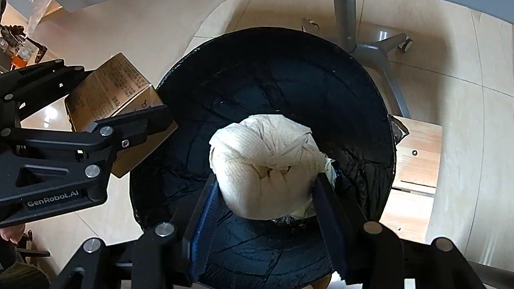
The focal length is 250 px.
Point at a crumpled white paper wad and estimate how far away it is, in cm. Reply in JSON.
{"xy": [264, 166], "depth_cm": 11.2}
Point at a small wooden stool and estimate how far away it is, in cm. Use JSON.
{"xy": [419, 157], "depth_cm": 35.9}
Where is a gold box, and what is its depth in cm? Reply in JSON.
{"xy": [114, 88], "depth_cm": 13.2}
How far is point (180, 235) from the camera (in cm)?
7.3
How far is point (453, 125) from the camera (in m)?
0.743
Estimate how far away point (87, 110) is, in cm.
12.5
